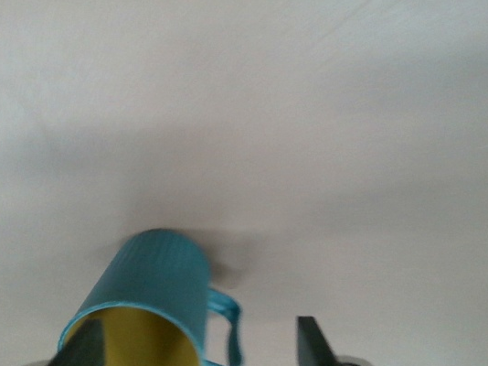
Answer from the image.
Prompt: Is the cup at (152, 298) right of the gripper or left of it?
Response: left

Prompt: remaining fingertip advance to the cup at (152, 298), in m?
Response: 0.021

